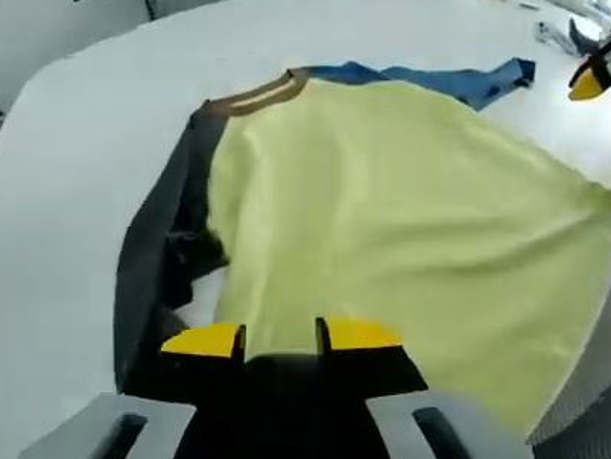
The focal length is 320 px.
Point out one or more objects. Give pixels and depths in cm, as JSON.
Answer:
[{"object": "grey sleeve", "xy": [152, 254], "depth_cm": 18.7}]

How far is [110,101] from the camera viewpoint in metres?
0.408

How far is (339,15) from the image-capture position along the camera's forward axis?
0.611 meters

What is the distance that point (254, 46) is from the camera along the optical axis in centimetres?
49.7

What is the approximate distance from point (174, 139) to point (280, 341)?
0.252 metres

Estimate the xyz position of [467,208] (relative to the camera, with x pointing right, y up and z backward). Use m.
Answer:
(0.130, 0.012, -0.236)

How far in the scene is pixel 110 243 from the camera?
0.756 feet

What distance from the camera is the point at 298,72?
1.278 feet

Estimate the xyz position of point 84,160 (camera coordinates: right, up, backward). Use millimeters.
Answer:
(-259, 74, -309)

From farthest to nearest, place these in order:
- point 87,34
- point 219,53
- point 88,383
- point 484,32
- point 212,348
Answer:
point 87,34, point 484,32, point 219,53, point 88,383, point 212,348

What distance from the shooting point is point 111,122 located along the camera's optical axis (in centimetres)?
36.1

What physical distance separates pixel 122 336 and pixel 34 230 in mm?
195

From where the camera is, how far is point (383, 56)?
439 mm

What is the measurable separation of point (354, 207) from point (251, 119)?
158mm

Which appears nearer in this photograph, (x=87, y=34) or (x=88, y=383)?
(x=88, y=383)

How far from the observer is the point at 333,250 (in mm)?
218

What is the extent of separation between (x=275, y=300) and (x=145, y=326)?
0.079m

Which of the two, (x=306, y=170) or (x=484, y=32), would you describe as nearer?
(x=306, y=170)
